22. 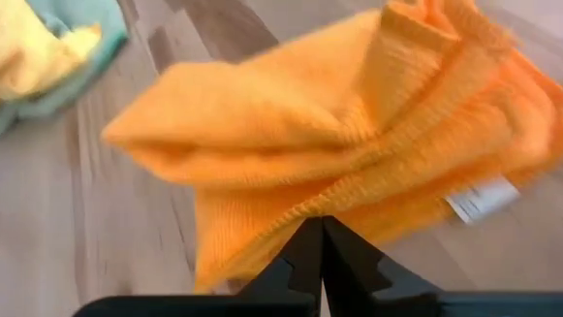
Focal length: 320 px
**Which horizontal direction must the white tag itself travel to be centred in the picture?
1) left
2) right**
1

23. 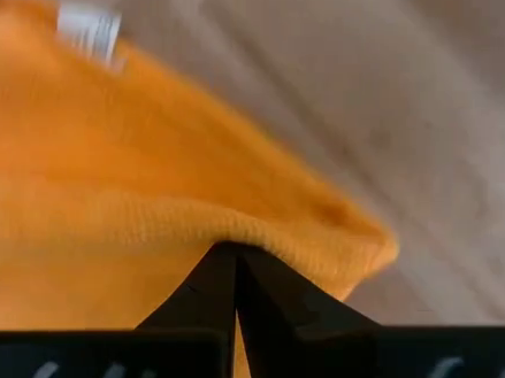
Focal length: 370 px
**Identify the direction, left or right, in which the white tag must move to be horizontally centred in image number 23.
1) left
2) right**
2

